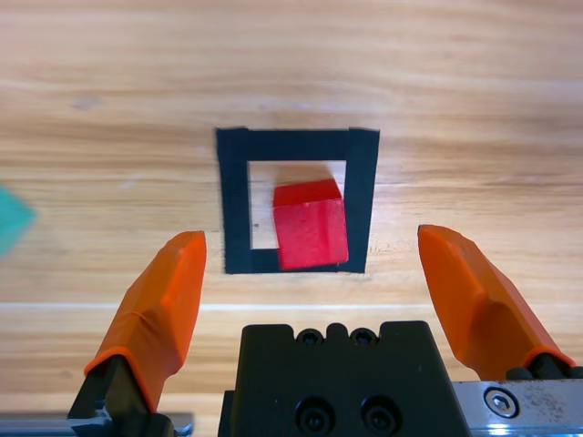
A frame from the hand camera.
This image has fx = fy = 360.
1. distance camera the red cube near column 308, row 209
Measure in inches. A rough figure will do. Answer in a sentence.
In camera coordinates, the red cube near column 308, row 209 has a depth of 8 inches.
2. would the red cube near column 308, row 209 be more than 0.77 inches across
Yes
